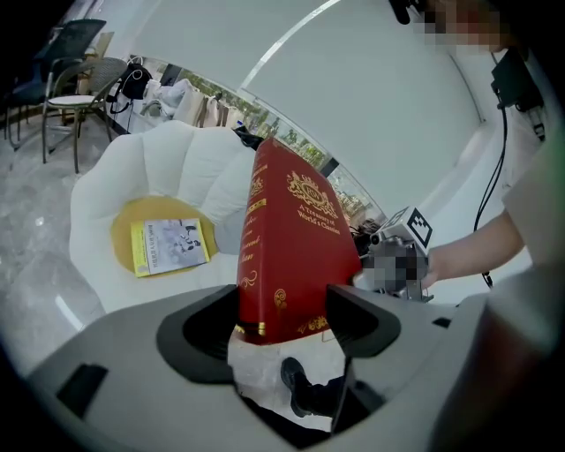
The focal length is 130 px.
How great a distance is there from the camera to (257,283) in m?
0.083

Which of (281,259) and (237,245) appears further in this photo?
(237,245)

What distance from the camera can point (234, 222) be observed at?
0.532 m

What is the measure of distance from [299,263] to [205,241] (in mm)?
505

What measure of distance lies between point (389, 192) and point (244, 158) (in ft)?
3.671

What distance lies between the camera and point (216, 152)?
0.494 metres

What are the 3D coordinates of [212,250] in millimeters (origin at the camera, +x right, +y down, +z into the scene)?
(-281, 108, 500)

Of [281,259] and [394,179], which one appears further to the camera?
[394,179]

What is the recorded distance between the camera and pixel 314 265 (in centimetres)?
11.1

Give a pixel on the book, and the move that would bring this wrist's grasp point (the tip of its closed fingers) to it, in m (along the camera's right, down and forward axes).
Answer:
(291, 247), offset (0.000, -0.034, -0.003)

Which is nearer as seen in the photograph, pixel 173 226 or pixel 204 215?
pixel 173 226

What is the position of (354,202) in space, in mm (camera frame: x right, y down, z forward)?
(809, -235, 1371)

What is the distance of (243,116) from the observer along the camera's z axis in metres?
1.006

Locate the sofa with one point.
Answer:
(116, 190)

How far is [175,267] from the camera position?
0.367 m

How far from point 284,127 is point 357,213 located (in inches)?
45.66

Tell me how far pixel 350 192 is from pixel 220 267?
1.403 m

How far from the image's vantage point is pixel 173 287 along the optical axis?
1.092 ft

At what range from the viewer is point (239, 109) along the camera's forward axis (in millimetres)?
969
